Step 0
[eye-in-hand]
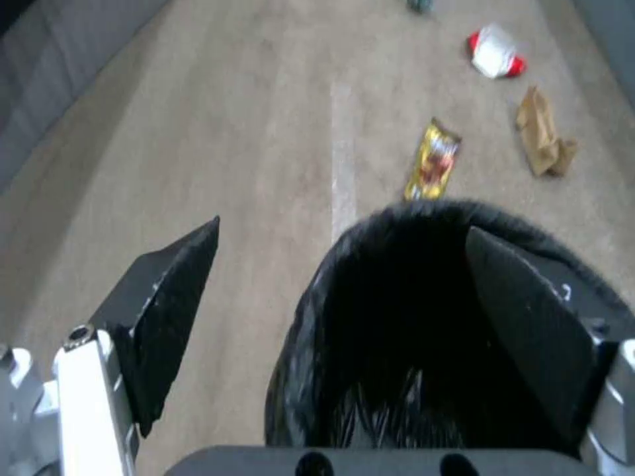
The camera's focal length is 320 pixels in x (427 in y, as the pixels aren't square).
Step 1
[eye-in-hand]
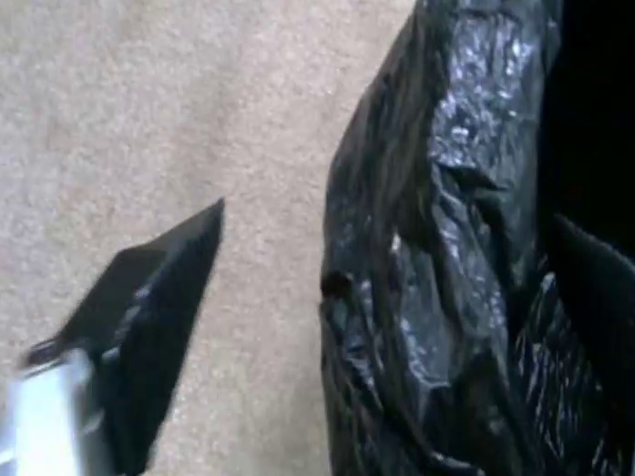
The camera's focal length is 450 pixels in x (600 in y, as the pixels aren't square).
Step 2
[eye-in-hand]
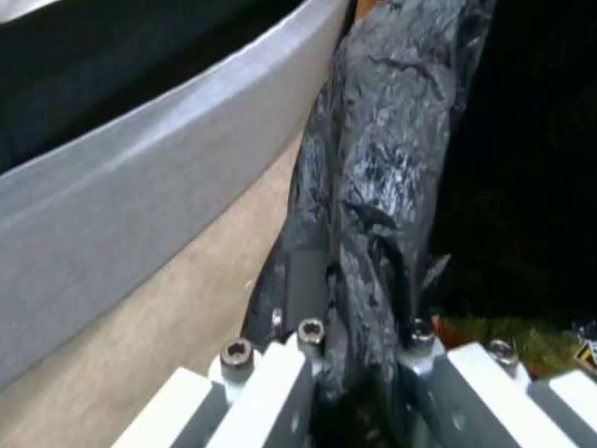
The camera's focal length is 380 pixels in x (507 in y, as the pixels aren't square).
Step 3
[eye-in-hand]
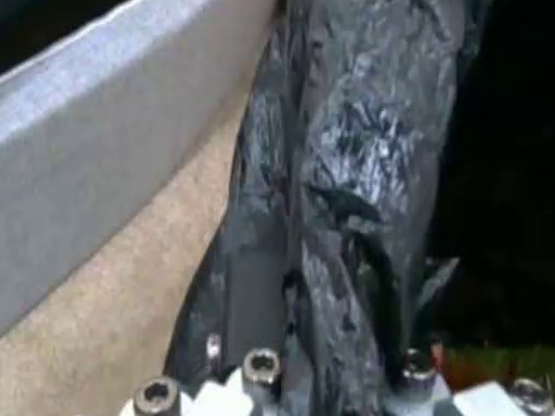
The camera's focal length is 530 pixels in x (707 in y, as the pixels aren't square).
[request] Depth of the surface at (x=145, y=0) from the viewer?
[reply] around 52.0 cm
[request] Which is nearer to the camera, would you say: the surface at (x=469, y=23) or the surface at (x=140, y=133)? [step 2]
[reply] the surface at (x=469, y=23)
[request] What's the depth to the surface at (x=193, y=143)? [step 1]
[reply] around 35.7 cm
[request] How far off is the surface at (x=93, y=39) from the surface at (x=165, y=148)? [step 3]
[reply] around 14.5 cm
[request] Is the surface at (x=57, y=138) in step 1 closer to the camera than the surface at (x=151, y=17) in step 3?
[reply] yep
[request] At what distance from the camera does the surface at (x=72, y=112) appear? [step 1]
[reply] around 34.7 cm
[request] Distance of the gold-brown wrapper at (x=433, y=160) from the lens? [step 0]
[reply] around 67.2 cm
